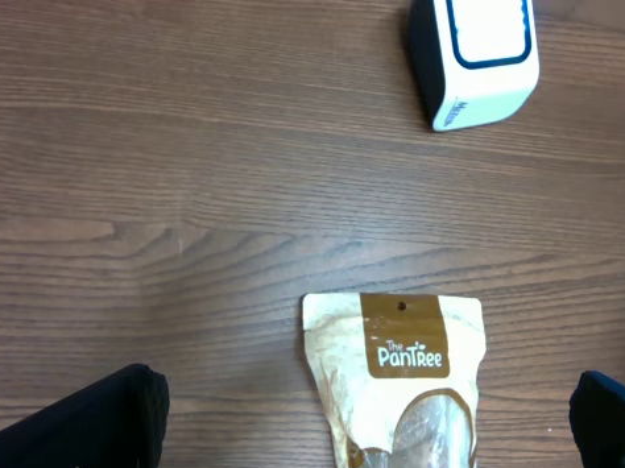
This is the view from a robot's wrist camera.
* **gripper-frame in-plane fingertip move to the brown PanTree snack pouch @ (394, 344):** 2.1 centimetres to the right, 13.7 centimetres down
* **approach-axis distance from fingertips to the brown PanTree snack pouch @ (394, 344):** 17.8 centimetres
